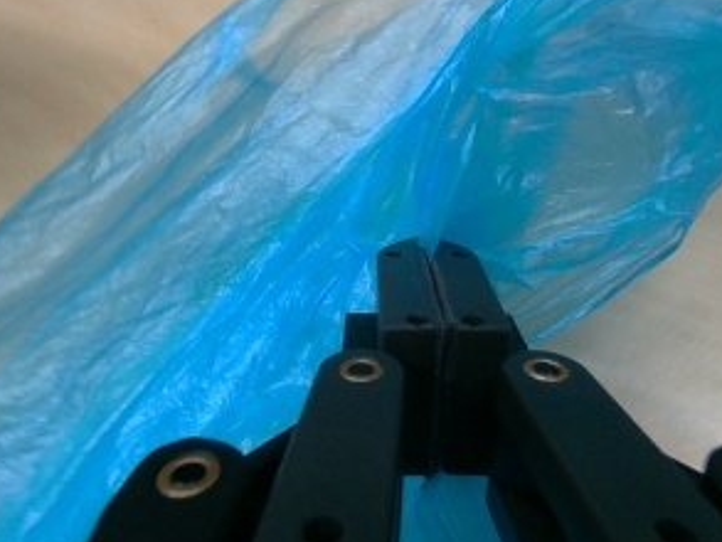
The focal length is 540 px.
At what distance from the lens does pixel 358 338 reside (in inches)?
3.55

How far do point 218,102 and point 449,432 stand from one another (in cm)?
18.8

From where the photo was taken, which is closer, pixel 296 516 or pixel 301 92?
pixel 296 516

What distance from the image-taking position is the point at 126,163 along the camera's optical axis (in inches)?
8.45

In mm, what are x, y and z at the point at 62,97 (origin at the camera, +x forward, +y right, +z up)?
(247, -138, 81)

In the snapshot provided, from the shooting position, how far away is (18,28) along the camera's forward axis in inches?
11.42

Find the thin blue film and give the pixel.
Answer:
(341, 188)

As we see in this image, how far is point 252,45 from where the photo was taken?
242 millimetres

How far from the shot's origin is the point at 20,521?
0.146m

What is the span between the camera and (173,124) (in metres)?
0.223

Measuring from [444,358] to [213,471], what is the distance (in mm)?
37

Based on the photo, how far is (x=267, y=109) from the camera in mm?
218

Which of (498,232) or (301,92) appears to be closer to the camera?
(498,232)

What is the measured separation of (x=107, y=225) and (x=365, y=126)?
0.104 m

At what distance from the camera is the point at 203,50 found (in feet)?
0.810

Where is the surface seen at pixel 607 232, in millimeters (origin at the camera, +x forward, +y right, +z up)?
(151, 70, 11)

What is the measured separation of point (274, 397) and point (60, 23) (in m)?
0.258

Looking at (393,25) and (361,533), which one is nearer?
(361,533)
